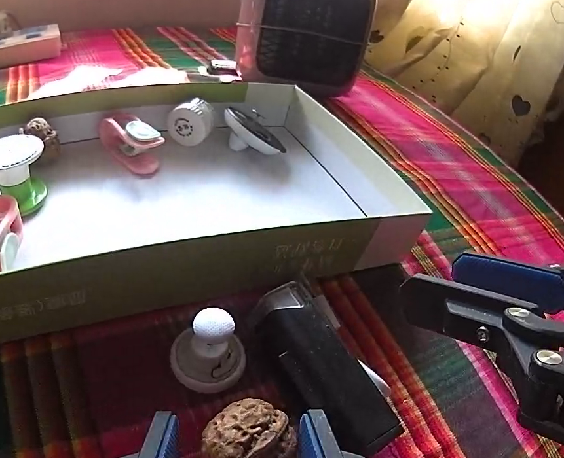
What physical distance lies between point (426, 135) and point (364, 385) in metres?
0.329

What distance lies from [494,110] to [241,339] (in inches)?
34.56

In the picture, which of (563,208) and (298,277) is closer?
(298,277)

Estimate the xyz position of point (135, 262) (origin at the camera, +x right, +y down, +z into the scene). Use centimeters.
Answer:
(-4.8, 1.0, 12.6)

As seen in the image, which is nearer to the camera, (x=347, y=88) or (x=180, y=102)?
(x=180, y=102)

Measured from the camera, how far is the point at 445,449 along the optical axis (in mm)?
135

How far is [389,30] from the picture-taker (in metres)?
0.604

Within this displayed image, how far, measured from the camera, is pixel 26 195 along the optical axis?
0.554 feet

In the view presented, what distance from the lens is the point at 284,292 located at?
0.140 meters

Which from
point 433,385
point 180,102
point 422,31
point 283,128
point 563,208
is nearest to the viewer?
point 433,385

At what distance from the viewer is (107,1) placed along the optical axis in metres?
0.471

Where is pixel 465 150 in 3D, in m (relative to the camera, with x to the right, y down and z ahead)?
(0.195, -0.092, 0.399)

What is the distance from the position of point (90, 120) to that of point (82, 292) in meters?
0.141

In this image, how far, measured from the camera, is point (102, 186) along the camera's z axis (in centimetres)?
19.8

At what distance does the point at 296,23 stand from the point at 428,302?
10.84 inches

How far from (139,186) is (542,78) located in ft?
2.973

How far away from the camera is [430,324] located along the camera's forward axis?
0.434 feet

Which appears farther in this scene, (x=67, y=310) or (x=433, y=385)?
(x=433, y=385)

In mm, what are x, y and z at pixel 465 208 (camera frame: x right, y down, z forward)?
(142, -22, 292)

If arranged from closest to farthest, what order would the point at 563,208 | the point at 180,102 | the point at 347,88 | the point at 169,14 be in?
the point at 180,102 → the point at 347,88 → the point at 169,14 → the point at 563,208

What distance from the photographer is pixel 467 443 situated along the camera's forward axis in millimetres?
139

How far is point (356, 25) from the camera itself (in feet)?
1.072

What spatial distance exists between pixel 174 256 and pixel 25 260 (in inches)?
2.98
